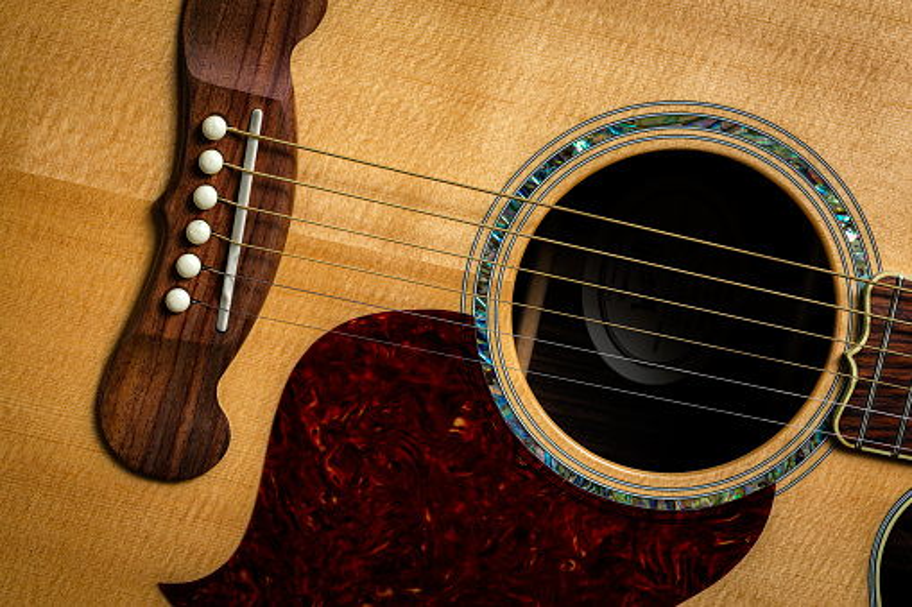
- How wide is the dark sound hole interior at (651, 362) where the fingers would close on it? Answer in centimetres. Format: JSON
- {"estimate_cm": 9.9}
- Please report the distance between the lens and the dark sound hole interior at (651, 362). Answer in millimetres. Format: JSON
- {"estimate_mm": 306}
